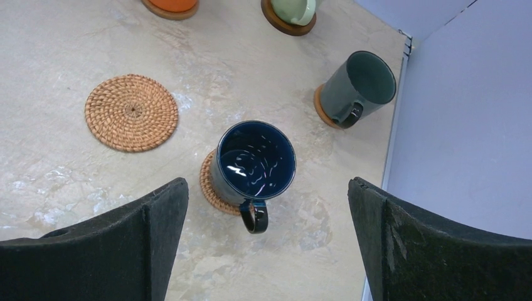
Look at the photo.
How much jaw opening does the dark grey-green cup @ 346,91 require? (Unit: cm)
8.1 cm
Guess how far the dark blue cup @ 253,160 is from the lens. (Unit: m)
0.370 m
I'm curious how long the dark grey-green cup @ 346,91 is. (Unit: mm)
115 mm
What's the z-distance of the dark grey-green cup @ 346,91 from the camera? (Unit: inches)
15.3 in
